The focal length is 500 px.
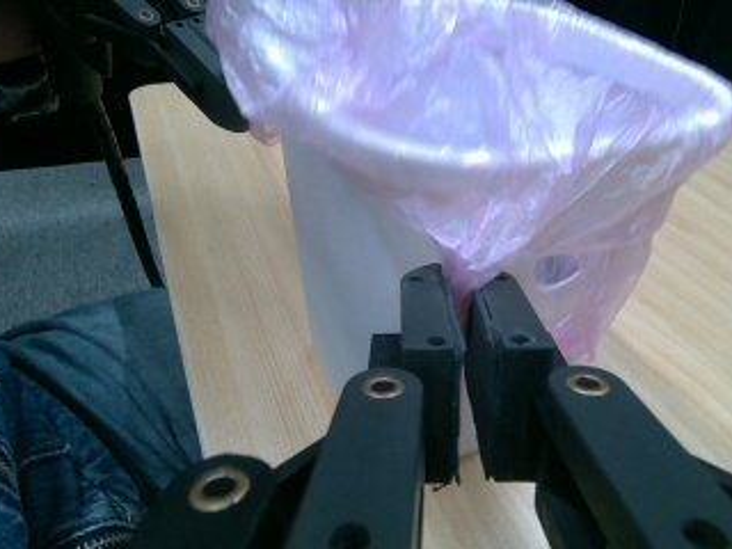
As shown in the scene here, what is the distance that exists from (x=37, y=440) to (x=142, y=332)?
126mm

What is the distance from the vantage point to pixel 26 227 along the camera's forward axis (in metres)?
1.41

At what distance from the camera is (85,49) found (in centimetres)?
20.2

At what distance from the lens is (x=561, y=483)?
0.07 m

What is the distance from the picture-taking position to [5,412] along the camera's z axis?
9.25 inches

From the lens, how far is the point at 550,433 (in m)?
0.07

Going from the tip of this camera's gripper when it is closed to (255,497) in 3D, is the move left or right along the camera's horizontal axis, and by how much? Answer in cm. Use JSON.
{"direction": "left", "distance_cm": 3.1}

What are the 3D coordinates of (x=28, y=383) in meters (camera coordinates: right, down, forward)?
(-0.201, 0.065, 0.315)

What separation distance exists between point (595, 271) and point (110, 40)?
0.19 meters

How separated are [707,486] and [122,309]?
1.338ft

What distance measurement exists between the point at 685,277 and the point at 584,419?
31.3 cm

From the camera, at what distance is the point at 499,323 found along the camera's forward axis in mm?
82

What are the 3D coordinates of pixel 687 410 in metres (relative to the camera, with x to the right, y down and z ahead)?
(0.163, 0.069, 0.237)

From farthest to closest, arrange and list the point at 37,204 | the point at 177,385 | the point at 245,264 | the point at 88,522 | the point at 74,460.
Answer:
the point at 37,204, the point at 177,385, the point at 245,264, the point at 74,460, the point at 88,522

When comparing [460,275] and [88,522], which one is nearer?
[460,275]

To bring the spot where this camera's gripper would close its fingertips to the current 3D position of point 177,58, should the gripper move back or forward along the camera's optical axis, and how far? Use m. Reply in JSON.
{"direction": "forward", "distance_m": 0.084}

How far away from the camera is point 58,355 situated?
0.34 metres

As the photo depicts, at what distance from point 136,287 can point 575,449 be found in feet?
4.34

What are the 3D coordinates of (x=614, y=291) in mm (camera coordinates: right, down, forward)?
(81, 6, 155)

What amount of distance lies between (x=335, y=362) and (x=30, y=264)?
1345 mm

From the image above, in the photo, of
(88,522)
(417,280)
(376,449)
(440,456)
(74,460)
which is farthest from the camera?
(74,460)

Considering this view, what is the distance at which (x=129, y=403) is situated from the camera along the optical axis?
326 mm

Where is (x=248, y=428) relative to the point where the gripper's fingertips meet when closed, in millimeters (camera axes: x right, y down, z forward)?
(-72, 62, 120)

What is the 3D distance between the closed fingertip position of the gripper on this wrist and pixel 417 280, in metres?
0.02

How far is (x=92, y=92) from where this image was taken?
0.772 feet

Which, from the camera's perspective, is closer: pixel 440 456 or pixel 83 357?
pixel 440 456

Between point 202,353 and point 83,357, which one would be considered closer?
point 202,353
